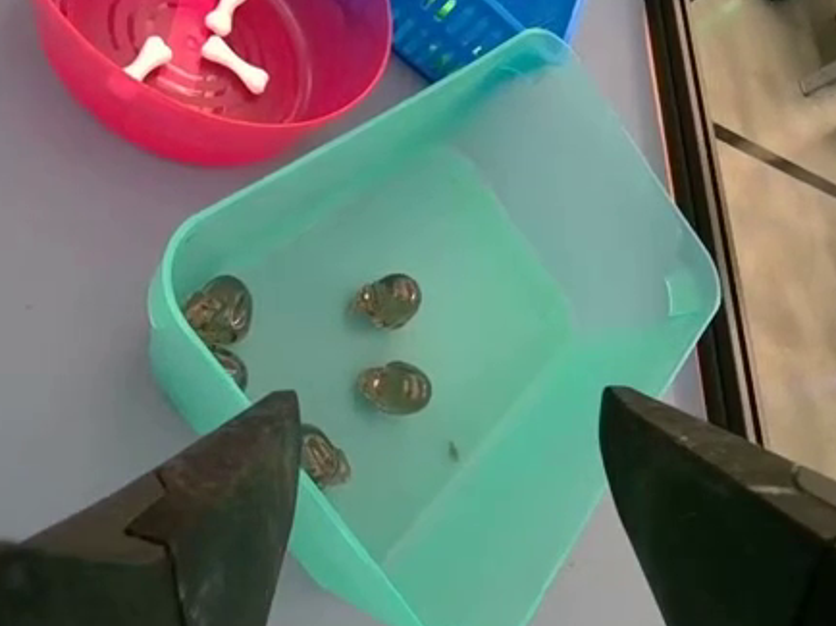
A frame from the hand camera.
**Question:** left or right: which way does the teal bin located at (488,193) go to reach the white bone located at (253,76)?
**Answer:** left

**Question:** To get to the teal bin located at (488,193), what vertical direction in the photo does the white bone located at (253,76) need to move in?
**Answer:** down

